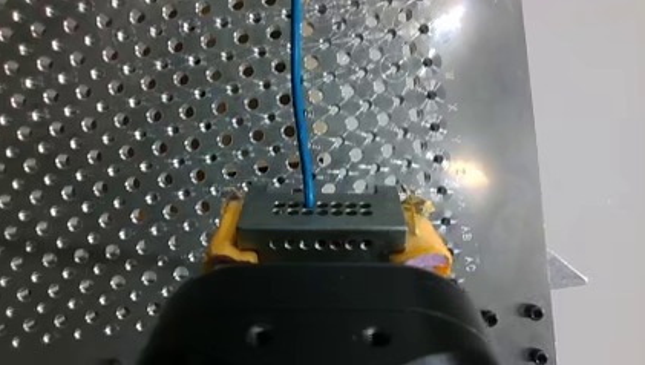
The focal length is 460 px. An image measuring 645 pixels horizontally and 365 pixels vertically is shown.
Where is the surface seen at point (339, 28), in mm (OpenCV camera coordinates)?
(11, -98, 296)

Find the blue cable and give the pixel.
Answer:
[301,114]

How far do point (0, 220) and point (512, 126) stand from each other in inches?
13.17

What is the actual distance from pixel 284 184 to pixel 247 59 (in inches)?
3.27

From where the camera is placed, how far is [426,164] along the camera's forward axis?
305 mm

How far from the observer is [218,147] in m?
0.30

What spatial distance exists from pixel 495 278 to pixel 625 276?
102mm

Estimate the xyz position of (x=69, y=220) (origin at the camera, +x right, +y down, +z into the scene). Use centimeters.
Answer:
(-16.1, 2.4, 29.5)

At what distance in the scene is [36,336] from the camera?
29.4 centimetres

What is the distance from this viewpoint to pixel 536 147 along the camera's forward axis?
30.6 centimetres

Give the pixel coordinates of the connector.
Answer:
(319, 221)

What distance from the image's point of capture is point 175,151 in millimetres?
296

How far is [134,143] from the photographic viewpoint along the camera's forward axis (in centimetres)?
29.3

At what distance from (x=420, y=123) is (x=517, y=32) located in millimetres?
85

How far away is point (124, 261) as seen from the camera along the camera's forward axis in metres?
0.30

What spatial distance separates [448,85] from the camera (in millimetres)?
301

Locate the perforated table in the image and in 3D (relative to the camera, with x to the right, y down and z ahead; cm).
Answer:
[112,114], at (-13.1, -4.3, 29.1)
